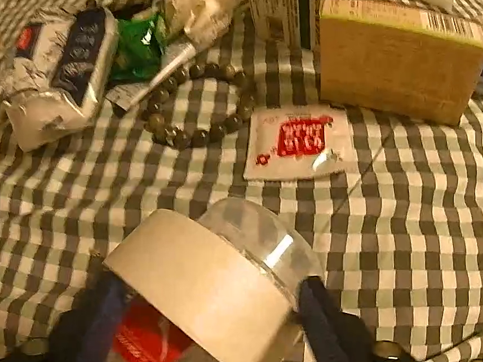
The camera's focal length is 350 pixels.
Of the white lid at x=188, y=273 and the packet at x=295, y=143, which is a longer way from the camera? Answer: The packet
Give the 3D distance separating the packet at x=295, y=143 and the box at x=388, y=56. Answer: Approx. 0.079 m
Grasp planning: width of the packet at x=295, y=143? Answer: Approx. 0.064 m
